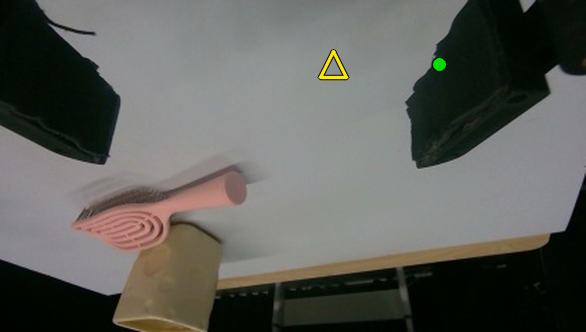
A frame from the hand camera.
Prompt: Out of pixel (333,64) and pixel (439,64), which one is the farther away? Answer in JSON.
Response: {"value": "pixel (333,64)"}

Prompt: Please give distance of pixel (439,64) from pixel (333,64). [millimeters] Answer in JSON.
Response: {"value_mm": 129}

